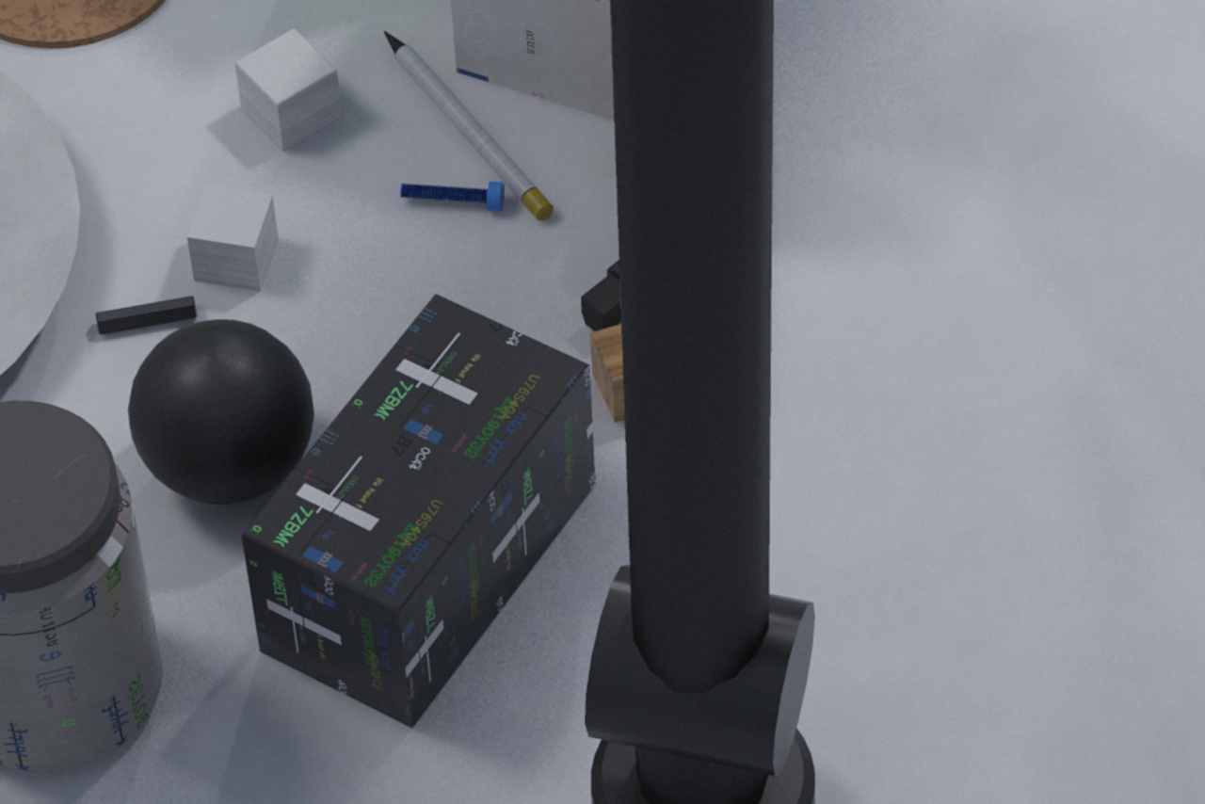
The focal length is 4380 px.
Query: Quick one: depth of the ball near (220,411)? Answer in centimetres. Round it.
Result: 154 centimeters
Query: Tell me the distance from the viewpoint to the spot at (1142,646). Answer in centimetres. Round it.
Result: 154 centimeters
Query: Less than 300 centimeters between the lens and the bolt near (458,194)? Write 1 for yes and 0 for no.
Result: 1
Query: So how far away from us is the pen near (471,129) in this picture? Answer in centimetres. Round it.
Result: 169 centimeters
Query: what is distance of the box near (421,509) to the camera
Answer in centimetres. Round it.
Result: 150 centimeters
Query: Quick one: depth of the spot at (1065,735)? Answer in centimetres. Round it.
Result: 152 centimeters
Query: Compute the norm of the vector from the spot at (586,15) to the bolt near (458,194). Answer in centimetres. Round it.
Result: 8 centimeters
